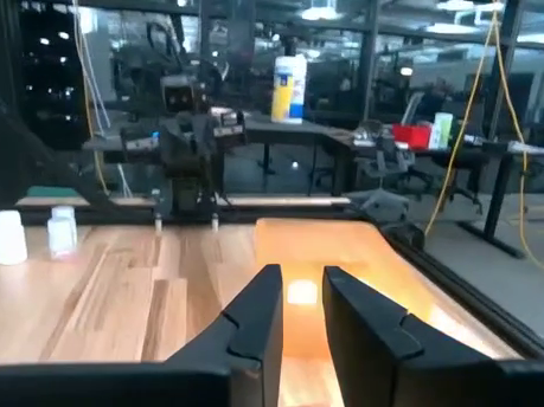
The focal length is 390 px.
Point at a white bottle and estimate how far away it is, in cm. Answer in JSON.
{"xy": [7, 231], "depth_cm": 54.7}
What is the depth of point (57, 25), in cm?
313.6
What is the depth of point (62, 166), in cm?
69.1
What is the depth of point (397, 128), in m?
2.772
